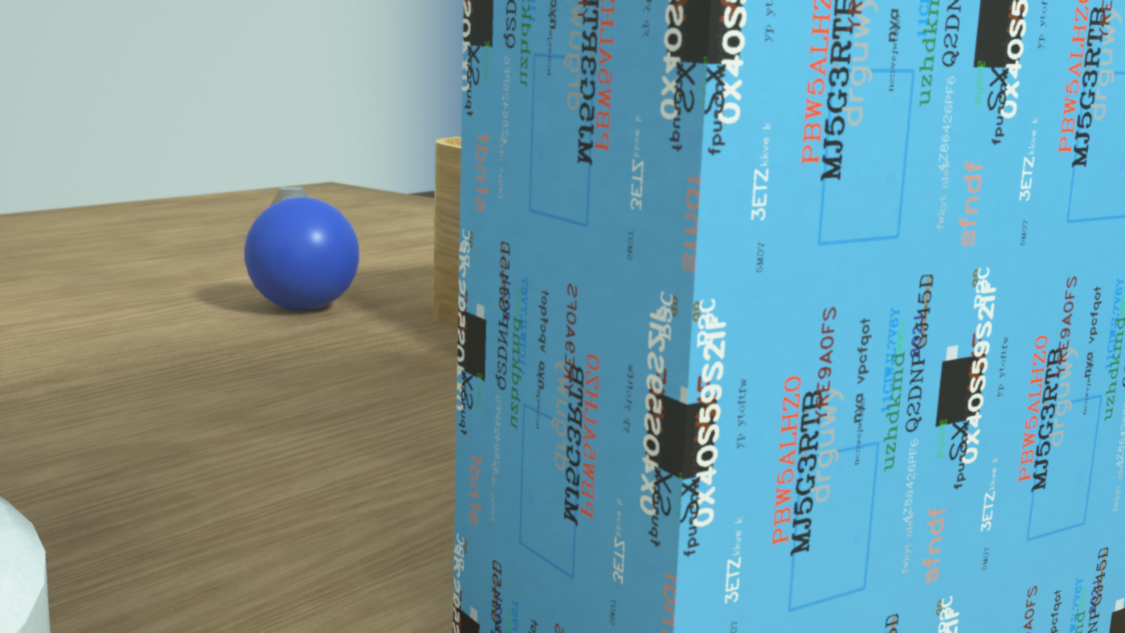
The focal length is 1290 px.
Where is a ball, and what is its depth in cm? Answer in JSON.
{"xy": [301, 254], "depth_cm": 46.8}
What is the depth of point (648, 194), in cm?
16.9
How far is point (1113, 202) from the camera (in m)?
0.21
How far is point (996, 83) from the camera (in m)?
0.19
